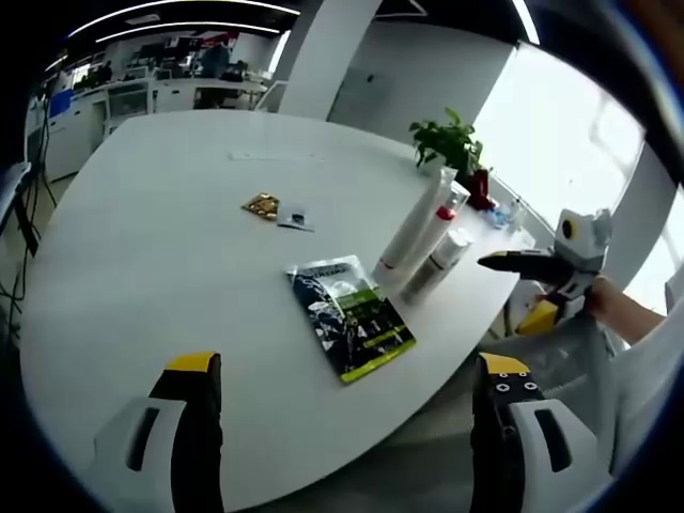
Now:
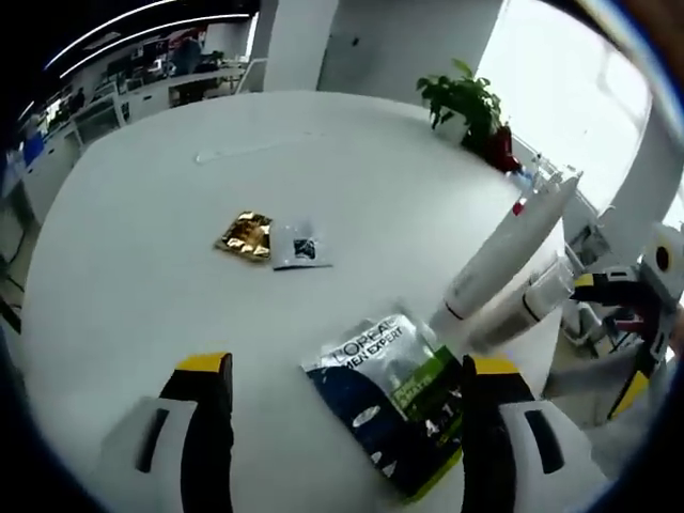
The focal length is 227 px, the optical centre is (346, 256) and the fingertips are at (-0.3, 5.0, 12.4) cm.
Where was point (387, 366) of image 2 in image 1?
[336, 283]
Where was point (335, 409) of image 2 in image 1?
[298, 298]
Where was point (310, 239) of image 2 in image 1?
[302, 215]
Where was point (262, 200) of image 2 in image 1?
[275, 189]
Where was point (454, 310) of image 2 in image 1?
[385, 262]
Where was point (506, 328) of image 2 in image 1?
[420, 276]
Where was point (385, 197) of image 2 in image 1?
[359, 204]
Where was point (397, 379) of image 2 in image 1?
[340, 292]
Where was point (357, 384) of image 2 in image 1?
[315, 287]
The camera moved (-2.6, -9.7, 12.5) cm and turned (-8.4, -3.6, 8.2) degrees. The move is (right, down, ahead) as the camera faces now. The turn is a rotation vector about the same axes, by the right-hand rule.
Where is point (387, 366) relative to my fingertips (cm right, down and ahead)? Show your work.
Match in image 1: (336, 283)
Lens distortion: too large to triangulate
Estimated depth ≈ 16.9 cm
Right of the camera ≈ 3.3 cm
Down from the camera ≈ 9.0 cm
From the fingertips = (right, down, depth) - fingertips = (3.3, 9.0, 16.9) - (-0.3, 5.0, 12.4) = (3.6, 4.0, 4.5) cm
Is that point where the fingertips would close? no
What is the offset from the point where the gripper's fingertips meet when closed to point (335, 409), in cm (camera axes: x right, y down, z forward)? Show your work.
Match in image 1: (298, 298)
Lens distortion: too large to triangulate
Estimated depth ≈ 13.8 cm
Right of the camera ≈ -0.9 cm
Down from the camera ≈ 11.1 cm
From the fingertips = (right, down, depth) - fingertips = (-0.9, 11.1, 13.8) - (-0.3, 5.0, 12.4) = (-0.6, 6.1, 1.4) cm
Is that point where the fingertips would close? no
